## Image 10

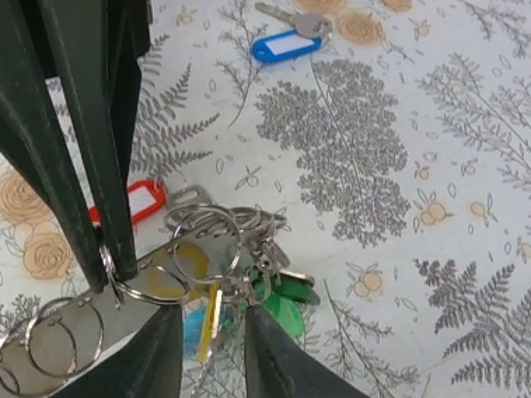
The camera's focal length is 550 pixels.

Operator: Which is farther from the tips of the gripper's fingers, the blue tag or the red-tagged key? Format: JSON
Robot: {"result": "blue tag"}
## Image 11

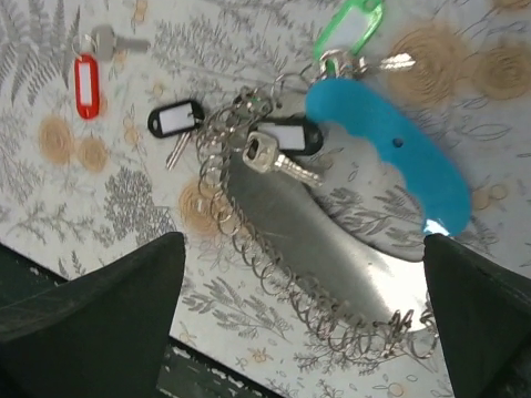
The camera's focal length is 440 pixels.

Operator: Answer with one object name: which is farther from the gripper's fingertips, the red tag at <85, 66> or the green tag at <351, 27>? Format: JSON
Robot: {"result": "red tag"}
